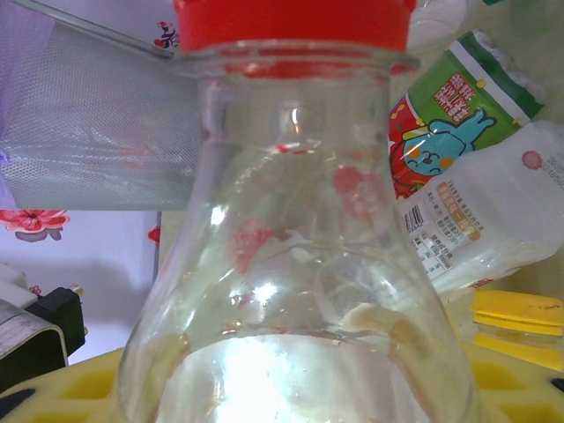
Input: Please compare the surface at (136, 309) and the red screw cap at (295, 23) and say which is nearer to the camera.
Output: red screw cap at (295, 23)
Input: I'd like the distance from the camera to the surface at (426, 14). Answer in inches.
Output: 10.1
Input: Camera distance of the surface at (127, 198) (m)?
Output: 0.451
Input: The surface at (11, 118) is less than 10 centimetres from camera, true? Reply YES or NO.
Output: NO.
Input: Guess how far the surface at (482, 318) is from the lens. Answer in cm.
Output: 18.5
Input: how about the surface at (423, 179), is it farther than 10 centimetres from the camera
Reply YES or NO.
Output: YES.
